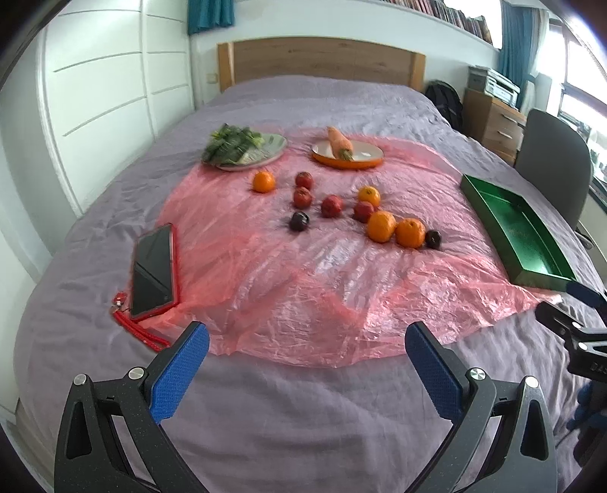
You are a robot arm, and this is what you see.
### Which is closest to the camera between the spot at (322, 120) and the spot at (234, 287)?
The spot at (234, 287).

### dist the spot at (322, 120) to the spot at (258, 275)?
27.8 inches.

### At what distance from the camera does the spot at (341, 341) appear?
7.8 inches.

